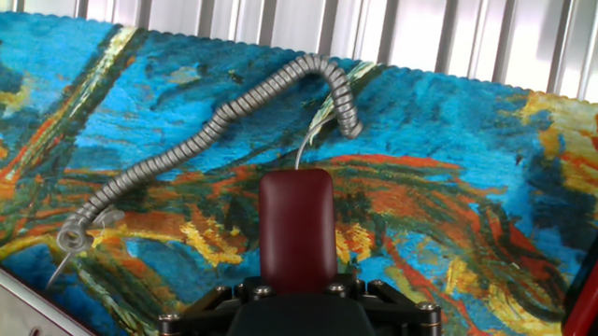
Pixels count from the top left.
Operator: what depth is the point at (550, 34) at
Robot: I'd estimate 28.5 cm.
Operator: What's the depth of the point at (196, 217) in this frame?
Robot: Roughly 28.5 cm from the viewpoint.
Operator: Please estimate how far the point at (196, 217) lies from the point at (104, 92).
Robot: It comes to 10.0 cm.
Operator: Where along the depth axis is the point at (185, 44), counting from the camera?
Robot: I'd estimate 27.5 cm.
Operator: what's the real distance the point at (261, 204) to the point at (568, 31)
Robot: Estimated: 23.8 cm.
